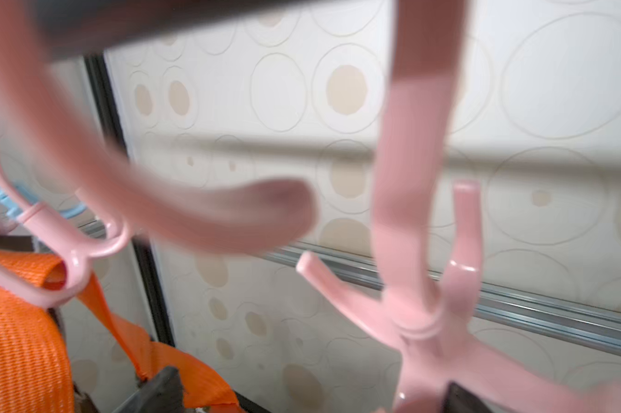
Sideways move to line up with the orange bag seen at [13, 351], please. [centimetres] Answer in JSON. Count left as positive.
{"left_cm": 13.5}
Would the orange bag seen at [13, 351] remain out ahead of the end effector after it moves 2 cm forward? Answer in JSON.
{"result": true}
